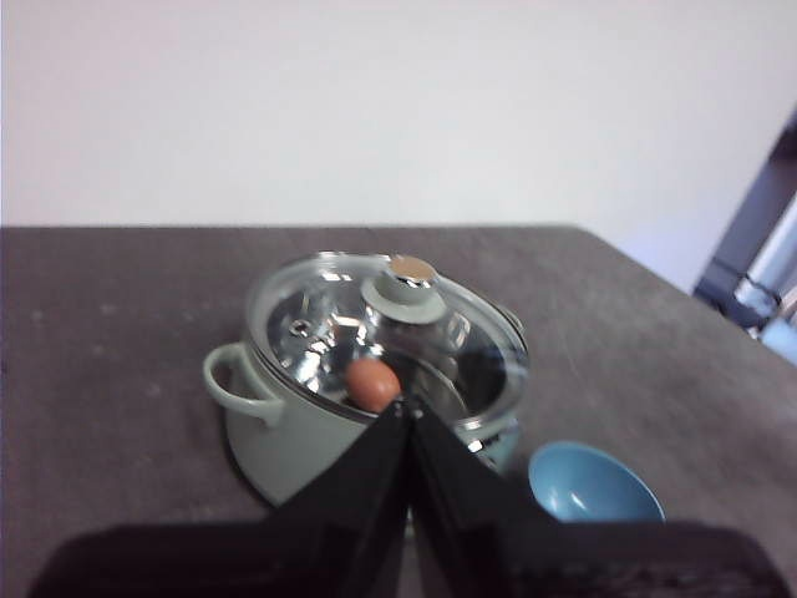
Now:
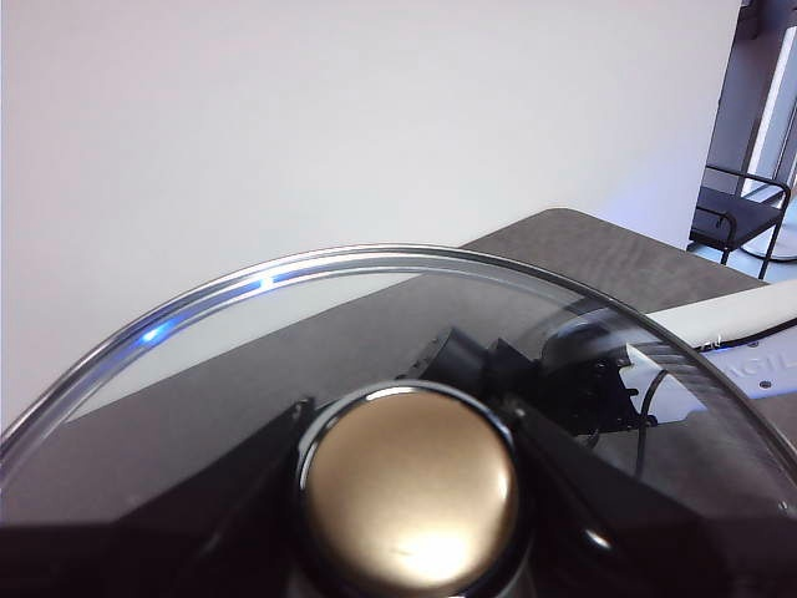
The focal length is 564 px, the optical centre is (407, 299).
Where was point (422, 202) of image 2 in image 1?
[460, 165]
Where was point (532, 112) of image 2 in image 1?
[585, 123]
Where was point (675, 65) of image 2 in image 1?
[721, 136]
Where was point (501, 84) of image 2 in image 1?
[568, 82]
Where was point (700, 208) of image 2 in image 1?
[698, 290]
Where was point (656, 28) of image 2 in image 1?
[717, 93]
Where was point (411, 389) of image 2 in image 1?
moved
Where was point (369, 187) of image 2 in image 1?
[418, 128]
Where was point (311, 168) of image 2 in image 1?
[374, 84]
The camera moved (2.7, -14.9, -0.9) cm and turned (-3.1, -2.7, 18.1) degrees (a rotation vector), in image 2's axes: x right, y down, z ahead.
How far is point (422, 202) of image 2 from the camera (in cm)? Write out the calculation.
Same point in image 1: (460, 165)
Lens distortion: small
Without the rotation = (460, 165) rotated by (3.1, 2.7, -18.1) degrees = (437, 118)
Shift in y = 118 - 202 = -84 px
Pixels from centre = 118 - 299 = -181 px
Depth = (focal length * move down - pixels from centre * move ahead) / shift = (564 * (-14.9) - (-181) * (-0.9)) / (-84) = (-8403.6 - 162.9) / (-84) = -8566.5 / (-84) = 102.0 cm
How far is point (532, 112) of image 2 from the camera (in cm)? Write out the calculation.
Same point in image 1: (585, 123)
Lens distortion: small
Without the rotation = (585, 123) rotated by (3.1, 2.7, -18.1) degrees = (547, 34)
Shift in y = 34 - 112 = -78 px
Pixels from centre = 34 - 299 = -265 px
Depth = (focal length * move down - pixels from centre * move ahead) / shift = (564 * (-14.9) - (-265) * (-0.9)) / (-78) = (-8403.6 - 238.5) / (-78) = -8642.1 / (-78) = 110.8 cm
